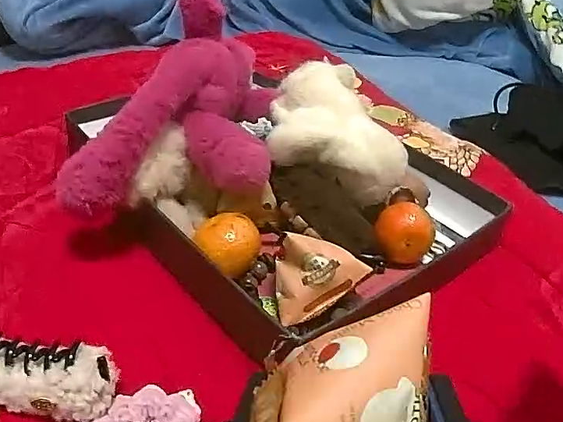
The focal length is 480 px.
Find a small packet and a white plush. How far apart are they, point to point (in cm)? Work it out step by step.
Small packet: at (344, 407), depth ≈ 8.8 cm
White plush: at (322, 122), depth ≈ 29.1 cm
Gap across the image ≈ 11.5 cm
Depth gap = 29.1 − 8.8 = 20.3 cm
Straight-line distance = √(gap across the image² + depth gap²) = √(11.5² + 20.3²) = 23.3 cm
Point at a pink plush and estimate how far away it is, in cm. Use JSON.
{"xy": [200, 90], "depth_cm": 28.2}
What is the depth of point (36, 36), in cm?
56.4
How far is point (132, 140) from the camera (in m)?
0.238
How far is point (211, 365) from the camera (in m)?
0.227
